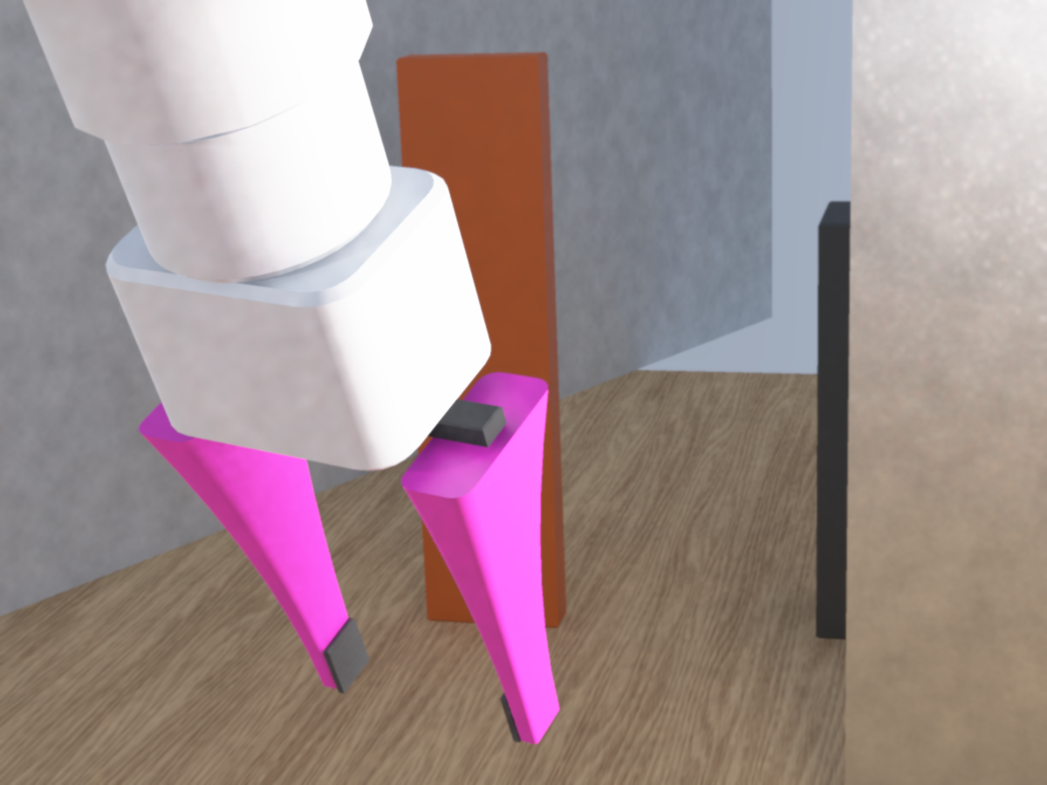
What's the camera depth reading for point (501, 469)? approximately 43 cm
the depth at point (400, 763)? approximately 248 cm
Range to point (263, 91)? approximately 36 cm
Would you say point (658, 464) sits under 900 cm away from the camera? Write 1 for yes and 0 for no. 1
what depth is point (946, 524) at approximately 209 cm
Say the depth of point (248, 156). approximately 38 cm
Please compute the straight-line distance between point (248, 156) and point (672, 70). approximately 420 cm
